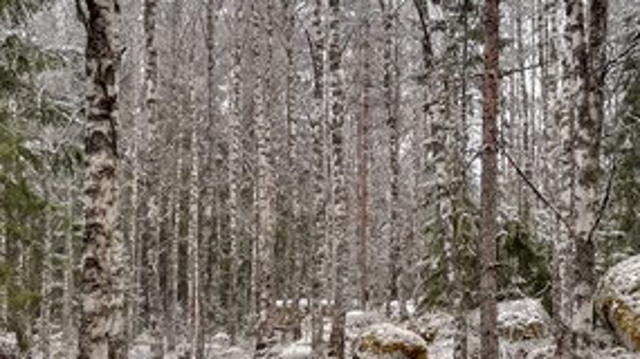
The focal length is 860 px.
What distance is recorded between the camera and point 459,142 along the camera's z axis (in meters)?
17.0

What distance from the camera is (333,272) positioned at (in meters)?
15.2

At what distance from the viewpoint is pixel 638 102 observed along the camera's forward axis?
23.7 meters

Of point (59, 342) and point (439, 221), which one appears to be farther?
point (59, 342)

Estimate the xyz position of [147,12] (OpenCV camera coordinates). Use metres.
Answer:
(-2.54, -2.46, 12.63)

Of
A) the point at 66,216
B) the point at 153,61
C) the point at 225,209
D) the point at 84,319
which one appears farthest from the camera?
the point at 225,209

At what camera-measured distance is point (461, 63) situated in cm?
2088

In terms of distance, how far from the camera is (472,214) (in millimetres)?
14297

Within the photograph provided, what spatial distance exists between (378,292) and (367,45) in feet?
59.4

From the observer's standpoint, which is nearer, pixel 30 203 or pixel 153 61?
pixel 153 61

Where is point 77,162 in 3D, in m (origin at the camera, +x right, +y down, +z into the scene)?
(-5.16, -0.36, 18.36)

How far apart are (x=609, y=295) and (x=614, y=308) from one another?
0.35 m

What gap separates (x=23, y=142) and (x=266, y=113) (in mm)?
4825

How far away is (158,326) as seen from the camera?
13542 millimetres

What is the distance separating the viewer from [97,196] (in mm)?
7170

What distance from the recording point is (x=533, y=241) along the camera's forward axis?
52.7 feet

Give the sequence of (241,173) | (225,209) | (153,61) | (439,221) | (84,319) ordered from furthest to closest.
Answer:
(225,209) → (241,173) → (439,221) → (153,61) → (84,319)

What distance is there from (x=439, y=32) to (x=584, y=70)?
6982mm

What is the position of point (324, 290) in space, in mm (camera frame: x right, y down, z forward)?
(77, 1830, 14156)

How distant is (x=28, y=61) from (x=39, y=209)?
2853 millimetres

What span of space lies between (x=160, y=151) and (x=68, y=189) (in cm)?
670

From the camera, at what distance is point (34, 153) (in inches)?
672

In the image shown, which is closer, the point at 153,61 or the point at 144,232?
the point at 153,61
